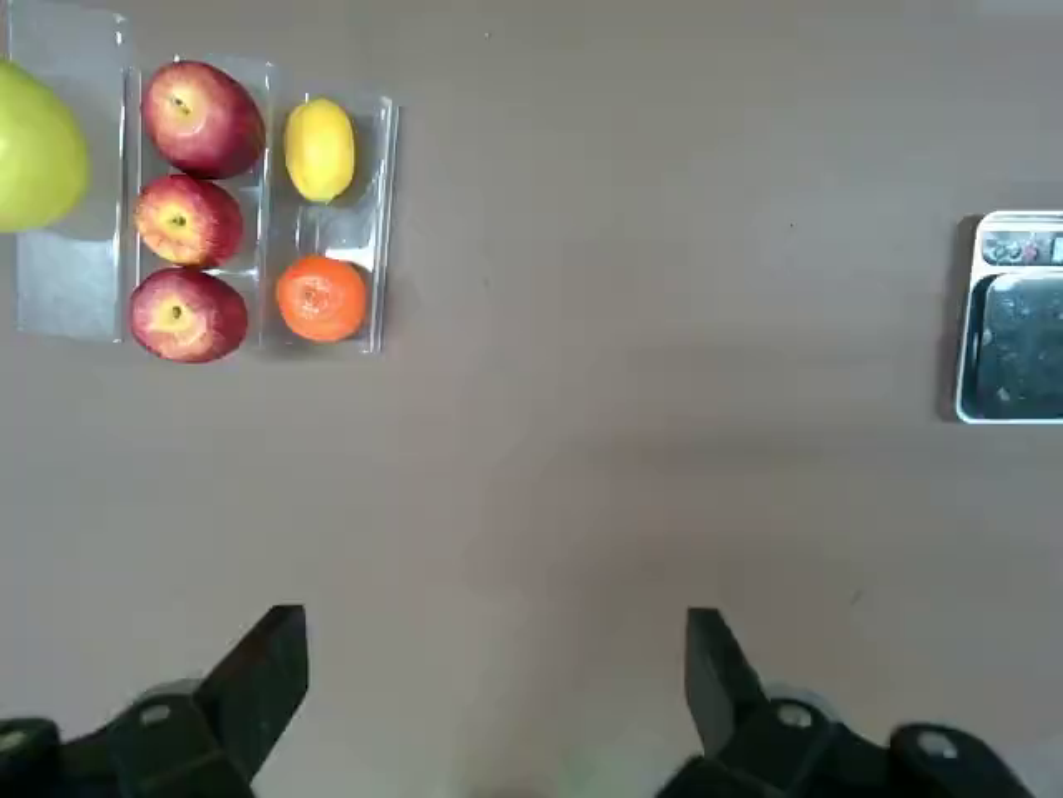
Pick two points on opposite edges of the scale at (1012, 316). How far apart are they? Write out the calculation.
True span ≈ 20.4 cm
Opposite edges: (1009, 211), (1009, 423)
Apparent span = 423 - 211 = 212 px
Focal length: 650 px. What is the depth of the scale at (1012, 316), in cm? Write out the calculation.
Depth = focal length · true span / apparent span = 650 · 20.4 / 212 = 62.5 cm
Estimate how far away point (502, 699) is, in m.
0.702
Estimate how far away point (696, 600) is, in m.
0.684
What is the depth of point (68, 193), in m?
0.439
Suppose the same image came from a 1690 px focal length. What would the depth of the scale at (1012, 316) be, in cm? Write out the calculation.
Depth = focal length · true span / apparent span = 1690 · 20.4 / 212 = 162.6 cm
